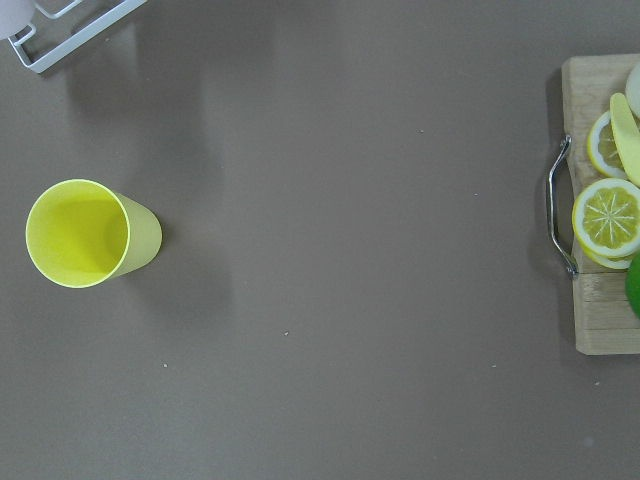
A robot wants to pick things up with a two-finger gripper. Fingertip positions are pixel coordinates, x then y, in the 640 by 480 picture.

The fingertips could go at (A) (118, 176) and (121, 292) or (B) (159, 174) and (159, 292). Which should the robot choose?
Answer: A

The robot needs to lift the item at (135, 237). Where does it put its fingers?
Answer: [[94, 294], [103, 175]]

